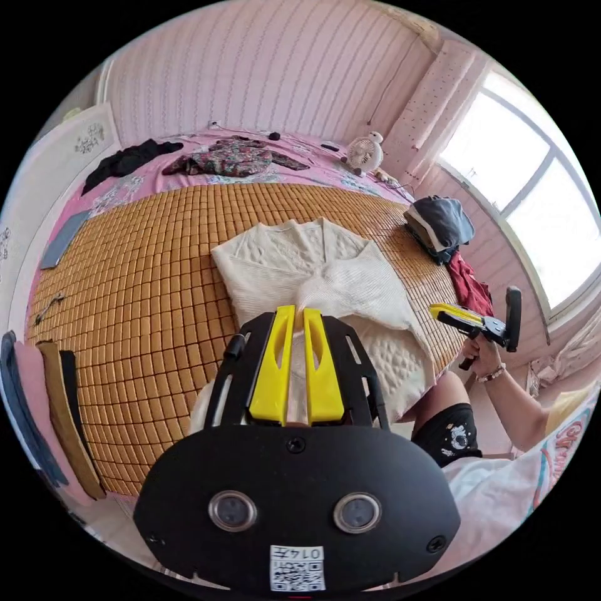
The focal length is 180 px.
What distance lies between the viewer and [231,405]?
0.060 m

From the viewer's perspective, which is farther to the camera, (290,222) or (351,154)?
(351,154)

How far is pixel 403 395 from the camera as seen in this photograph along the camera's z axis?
0.302 metres

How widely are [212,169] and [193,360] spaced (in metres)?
0.631

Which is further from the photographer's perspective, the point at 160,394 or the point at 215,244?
the point at 215,244

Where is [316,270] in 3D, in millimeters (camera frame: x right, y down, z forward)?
(32, -80, 386)

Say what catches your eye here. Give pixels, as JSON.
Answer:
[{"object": "white cardigan", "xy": [325, 276]}]

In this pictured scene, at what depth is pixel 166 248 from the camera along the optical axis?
0.310 metres

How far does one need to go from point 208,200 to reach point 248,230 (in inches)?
7.73

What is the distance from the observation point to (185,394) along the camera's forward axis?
214 mm

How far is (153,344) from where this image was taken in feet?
0.745

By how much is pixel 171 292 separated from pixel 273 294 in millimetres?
195

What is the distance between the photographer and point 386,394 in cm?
29.4

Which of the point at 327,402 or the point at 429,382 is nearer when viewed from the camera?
the point at 327,402

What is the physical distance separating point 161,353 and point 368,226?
666 millimetres

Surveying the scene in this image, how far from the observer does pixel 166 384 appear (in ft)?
0.688

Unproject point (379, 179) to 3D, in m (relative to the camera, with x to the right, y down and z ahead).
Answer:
(0.492, -0.804, 0.894)

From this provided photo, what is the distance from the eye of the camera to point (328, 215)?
514 millimetres
